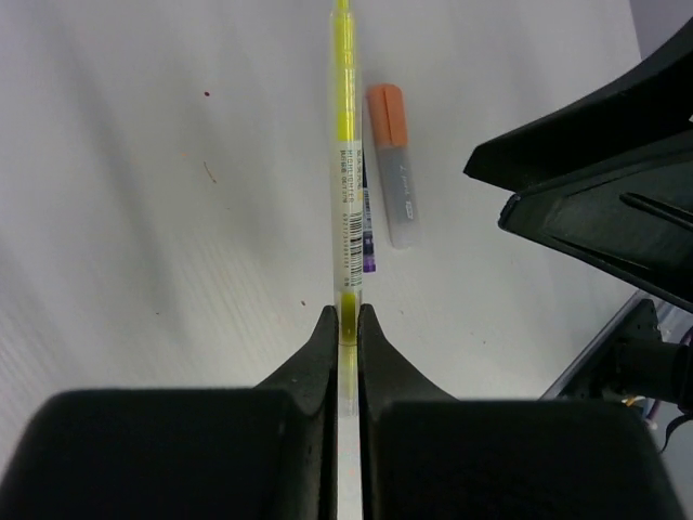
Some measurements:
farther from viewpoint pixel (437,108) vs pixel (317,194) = pixel (437,108)
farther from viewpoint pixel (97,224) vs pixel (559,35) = pixel (559,35)
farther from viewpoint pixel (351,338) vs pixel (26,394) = pixel (26,394)
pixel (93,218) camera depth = 211 millimetres
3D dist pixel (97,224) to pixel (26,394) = 86 millimetres
